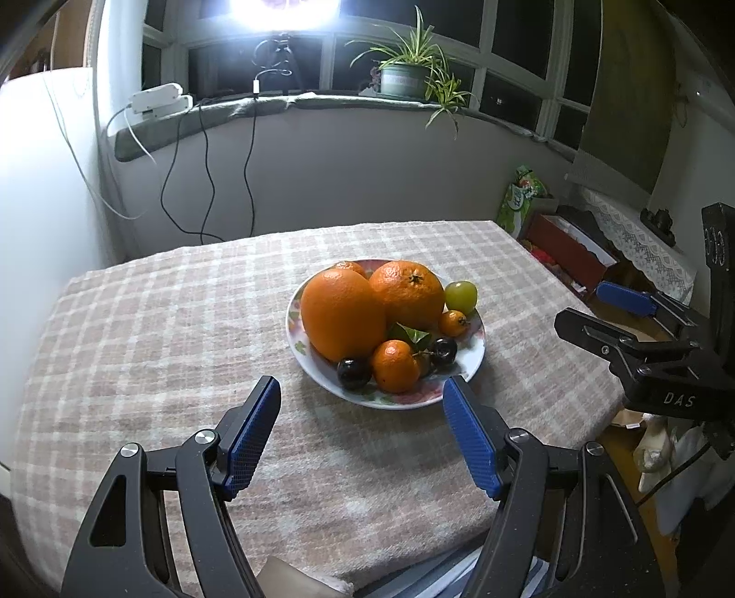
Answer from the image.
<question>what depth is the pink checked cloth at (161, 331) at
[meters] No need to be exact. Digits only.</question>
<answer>0.25</answer>
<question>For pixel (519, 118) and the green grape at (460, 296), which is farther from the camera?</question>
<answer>pixel (519, 118)</answer>
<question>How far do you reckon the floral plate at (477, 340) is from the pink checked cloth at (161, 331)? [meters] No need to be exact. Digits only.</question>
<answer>0.32</answer>
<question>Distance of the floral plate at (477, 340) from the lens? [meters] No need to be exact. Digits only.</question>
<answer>0.24</answer>
